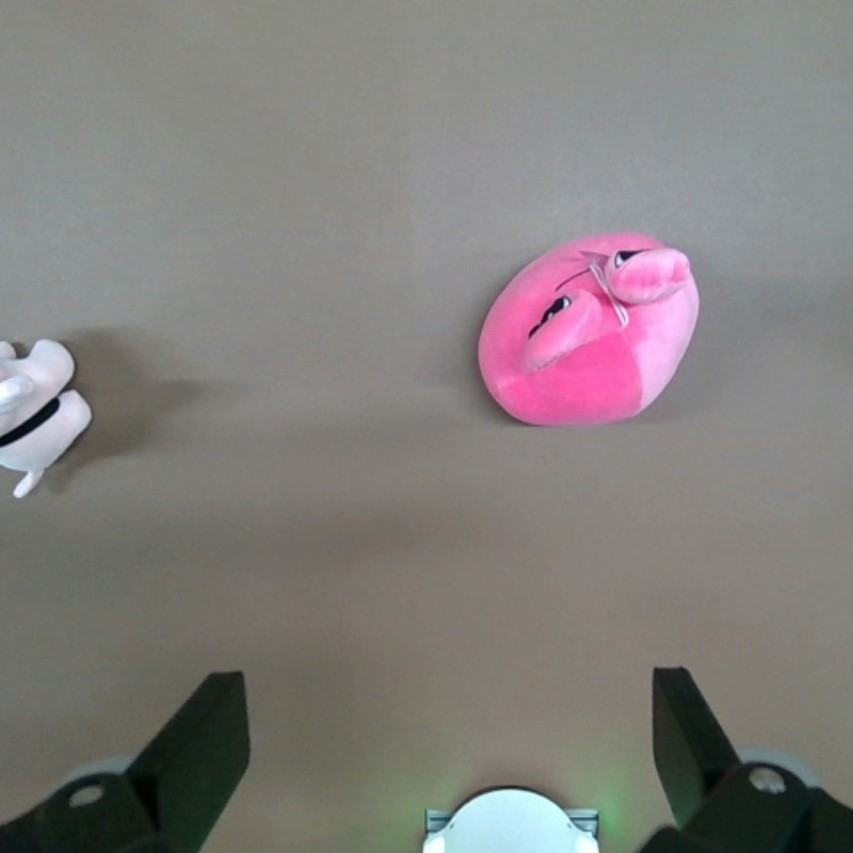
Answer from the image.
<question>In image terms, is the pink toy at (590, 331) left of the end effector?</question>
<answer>No</answer>
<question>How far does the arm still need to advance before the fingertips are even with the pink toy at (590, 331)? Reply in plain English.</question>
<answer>Measured along the approach axis, the fingertips are short of the pink toy at (590, 331) by 36.0 centimetres.</answer>
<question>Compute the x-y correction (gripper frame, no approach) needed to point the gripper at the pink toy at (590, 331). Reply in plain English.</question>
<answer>The in-plane displacement from the gripper axis to the pink toy at (590, 331) amounts to 8.4 centimetres right and 9.1 centimetres up.</answer>
